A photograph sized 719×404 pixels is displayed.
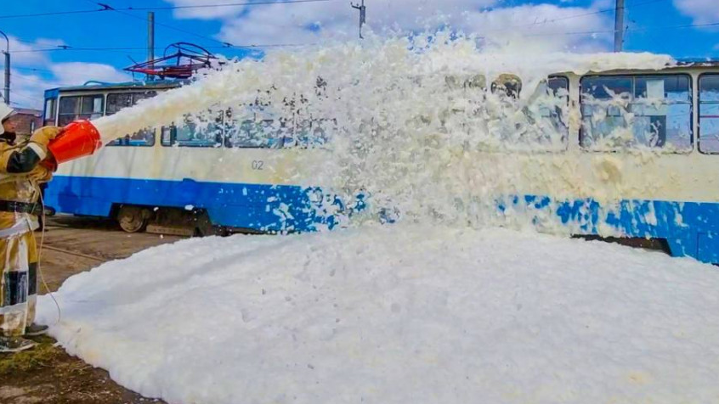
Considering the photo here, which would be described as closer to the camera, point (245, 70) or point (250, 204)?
point (245, 70)

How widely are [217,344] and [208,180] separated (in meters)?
6.10

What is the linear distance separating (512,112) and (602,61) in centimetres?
138

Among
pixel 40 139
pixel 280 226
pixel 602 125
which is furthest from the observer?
pixel 280 226

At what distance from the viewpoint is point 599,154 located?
753 cm

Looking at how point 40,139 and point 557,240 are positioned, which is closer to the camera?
point 40,139

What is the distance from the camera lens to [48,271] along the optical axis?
287 inches

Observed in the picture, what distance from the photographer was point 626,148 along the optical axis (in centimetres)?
751

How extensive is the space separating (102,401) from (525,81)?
20.6 ft

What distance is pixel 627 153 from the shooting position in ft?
24.6

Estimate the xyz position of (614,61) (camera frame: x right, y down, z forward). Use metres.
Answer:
(3.35, -1.85, 7.56)

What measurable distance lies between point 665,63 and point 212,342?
21.8 ft

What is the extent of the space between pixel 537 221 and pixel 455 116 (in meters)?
1.75

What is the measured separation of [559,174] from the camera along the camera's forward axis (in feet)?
24.8

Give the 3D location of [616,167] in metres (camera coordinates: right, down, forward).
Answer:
(3.30, -0.45, 7.50)

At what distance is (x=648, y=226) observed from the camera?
24.6ft

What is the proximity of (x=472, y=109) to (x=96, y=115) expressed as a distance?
7.56 meters

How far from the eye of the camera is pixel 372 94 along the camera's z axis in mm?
7089

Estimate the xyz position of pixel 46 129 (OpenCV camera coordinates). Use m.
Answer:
(-2.51, -0.58, 4.45)

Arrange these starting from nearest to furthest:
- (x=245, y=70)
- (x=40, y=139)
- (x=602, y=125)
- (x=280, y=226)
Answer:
(x=40, y=139) → (x=245, y=70) → (x=602, y=125) → (x=280, y=226)

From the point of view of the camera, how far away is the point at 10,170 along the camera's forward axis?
13.7 ft

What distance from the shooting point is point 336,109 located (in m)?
7.63

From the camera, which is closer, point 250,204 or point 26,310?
point 26,310
